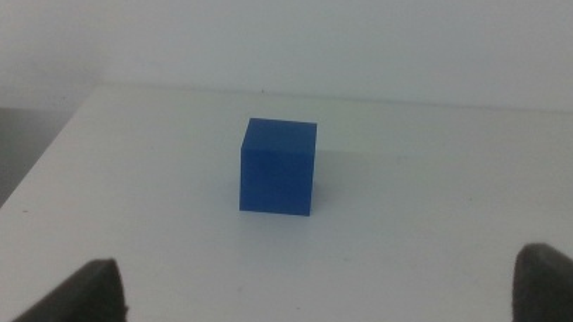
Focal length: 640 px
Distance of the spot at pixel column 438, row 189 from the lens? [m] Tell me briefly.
The camera is 0.504 m from the spot at pixel column 438, row 189.
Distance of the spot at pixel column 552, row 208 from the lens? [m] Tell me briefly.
The camera is 0.484 m from the spot at pixel column 552, row 208.
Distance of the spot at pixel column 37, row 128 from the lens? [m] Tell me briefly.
The camera is 0.681 m from the spot at pixel column 37, row 128.
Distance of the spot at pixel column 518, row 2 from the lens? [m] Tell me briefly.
The camera is 0.584 m from the spot at pixel column 518, row 2.
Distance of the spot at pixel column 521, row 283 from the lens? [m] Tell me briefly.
The camera is 0.113 m from the spot at pixel column 521, row 283.
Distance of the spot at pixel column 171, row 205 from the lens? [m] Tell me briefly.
The camera is 0.466 m from the spot at pixel column 171, row 205.
